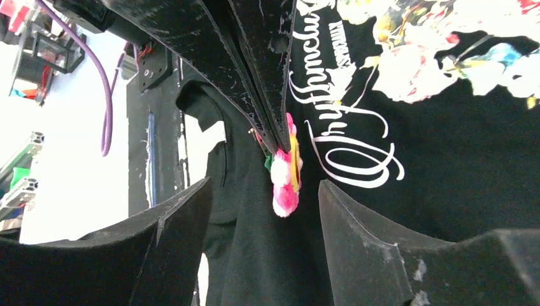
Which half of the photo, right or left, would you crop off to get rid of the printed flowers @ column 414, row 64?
right

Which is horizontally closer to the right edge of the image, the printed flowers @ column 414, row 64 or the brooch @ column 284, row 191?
the printed flowers

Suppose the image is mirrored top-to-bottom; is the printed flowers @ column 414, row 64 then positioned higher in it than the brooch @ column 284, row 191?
no

